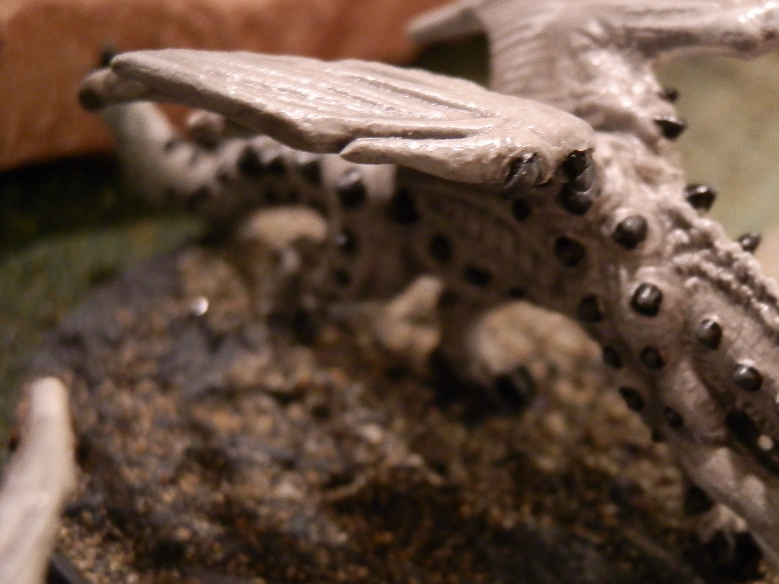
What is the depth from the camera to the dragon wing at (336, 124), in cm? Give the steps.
Edges: (113, 58), (592, 147)
True size parallel to the image plane ≈ 3.3 cm
Size in pixels = √((592 − 113)² + (147 − 58)²) = 487 px
Focal length ≈ 1970 px
Distance from the camera = focal length × true size ÷ size in pixels = 1970 × 3.3 ÷ 487 = 13.3 cm
